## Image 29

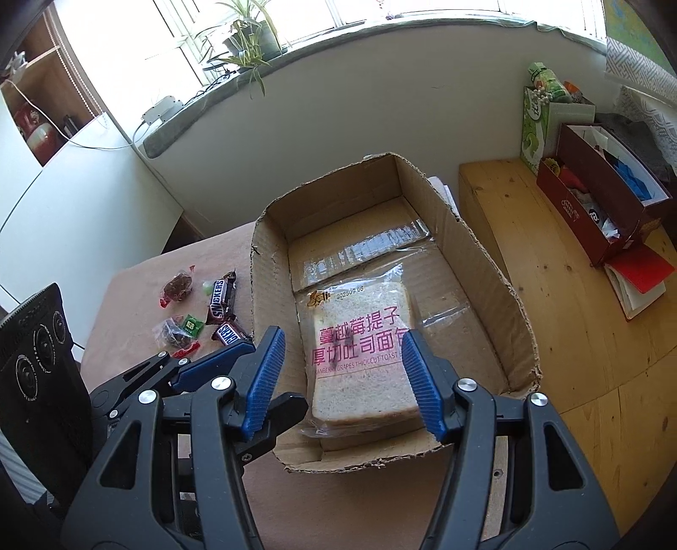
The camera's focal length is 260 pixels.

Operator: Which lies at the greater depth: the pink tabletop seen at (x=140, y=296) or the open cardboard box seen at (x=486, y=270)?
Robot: The pink tabletop
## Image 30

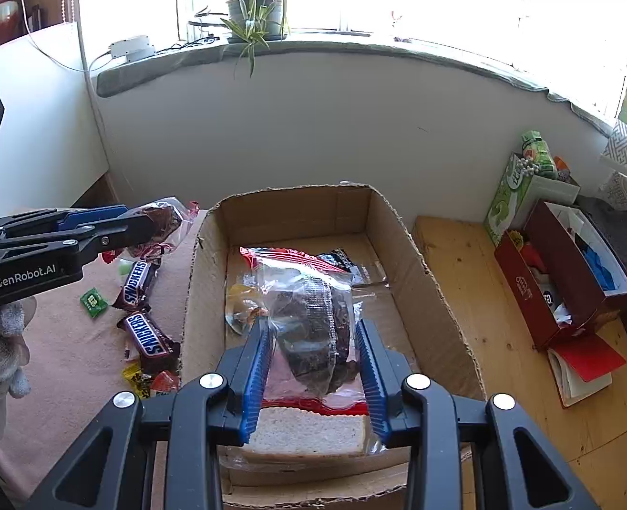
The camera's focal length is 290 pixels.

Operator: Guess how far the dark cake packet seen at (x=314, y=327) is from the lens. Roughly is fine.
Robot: 0.11 m
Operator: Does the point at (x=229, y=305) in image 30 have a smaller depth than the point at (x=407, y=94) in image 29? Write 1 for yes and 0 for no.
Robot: 1
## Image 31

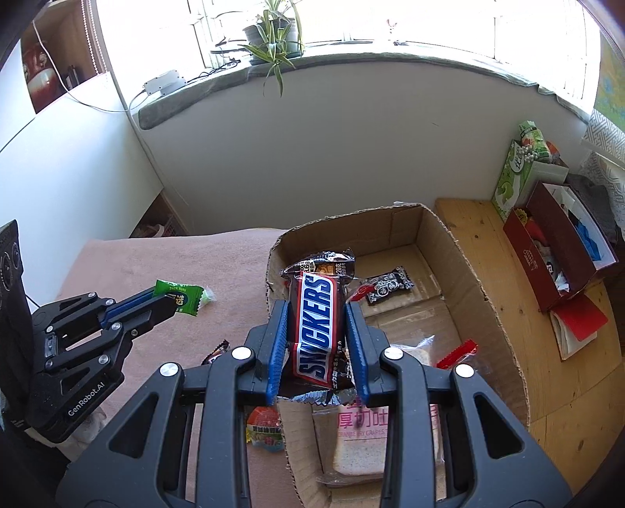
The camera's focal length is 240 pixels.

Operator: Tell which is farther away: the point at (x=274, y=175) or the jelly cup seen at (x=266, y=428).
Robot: The point at (x=274, y=175)
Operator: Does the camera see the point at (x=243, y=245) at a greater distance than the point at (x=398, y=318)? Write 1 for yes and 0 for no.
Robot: 1
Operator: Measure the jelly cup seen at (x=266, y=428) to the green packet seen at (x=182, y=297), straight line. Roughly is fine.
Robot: 0.13 m
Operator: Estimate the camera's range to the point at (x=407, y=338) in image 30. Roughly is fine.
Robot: 0.23 m
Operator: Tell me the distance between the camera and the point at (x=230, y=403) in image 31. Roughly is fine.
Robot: 0.05 m
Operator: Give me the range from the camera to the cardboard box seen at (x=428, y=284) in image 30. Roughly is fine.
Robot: 0.21 m
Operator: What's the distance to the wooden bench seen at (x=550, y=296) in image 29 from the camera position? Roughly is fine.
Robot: 0.39 m
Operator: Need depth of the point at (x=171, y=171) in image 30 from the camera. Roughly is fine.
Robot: 0.75 m
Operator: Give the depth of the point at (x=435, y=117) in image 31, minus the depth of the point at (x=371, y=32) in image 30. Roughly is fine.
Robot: -0.49 m
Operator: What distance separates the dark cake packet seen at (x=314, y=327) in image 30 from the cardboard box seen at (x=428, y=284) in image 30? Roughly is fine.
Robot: 0.13 m
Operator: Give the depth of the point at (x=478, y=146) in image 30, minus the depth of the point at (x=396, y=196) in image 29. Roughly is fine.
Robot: 0.32 m
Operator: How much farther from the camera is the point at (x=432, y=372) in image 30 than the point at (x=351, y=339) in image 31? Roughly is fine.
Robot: 0.10 m
